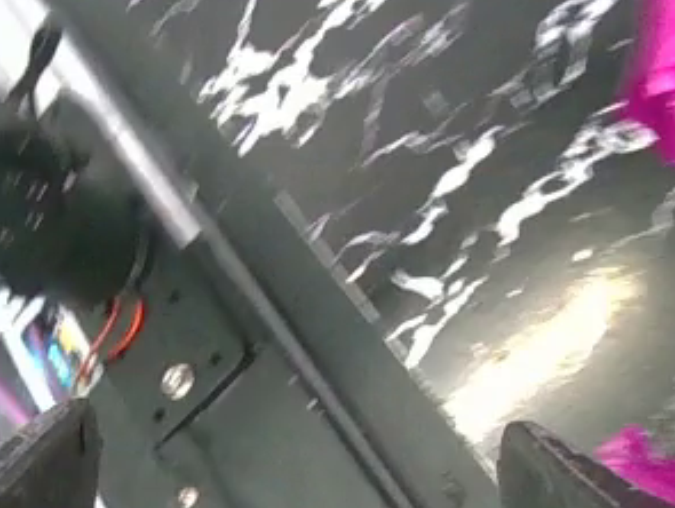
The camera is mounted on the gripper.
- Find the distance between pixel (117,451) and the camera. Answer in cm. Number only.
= 42.7
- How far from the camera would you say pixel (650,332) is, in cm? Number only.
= 33.3
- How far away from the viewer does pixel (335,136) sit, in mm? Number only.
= 416
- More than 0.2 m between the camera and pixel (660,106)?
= Yes
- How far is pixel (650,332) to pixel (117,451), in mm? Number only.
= 251
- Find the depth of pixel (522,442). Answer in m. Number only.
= 0.135
